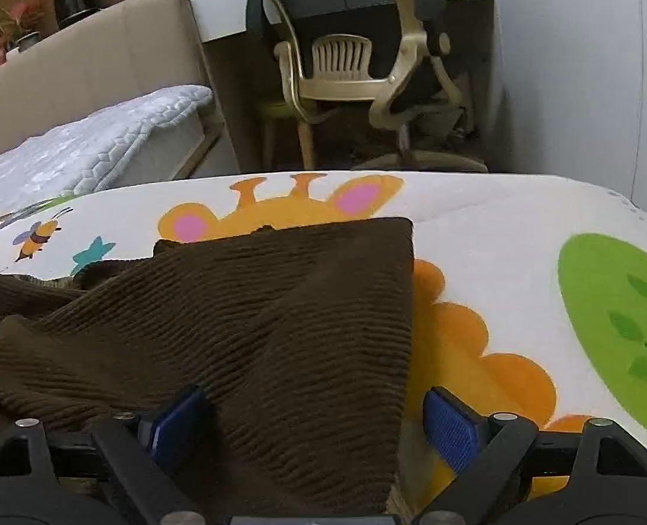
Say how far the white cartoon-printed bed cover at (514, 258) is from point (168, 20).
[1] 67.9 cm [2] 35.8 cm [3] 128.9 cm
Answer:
3
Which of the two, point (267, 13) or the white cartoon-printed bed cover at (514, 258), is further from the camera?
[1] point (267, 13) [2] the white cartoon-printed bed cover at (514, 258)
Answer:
1
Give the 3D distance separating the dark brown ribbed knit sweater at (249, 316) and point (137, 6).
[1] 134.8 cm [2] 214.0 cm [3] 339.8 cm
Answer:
1
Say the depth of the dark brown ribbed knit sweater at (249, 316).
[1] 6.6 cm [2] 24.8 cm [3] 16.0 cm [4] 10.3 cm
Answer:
3
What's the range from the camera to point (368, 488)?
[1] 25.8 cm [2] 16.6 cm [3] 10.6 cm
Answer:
3
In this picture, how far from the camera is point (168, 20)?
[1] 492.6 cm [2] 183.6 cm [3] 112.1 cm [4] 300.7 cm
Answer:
3
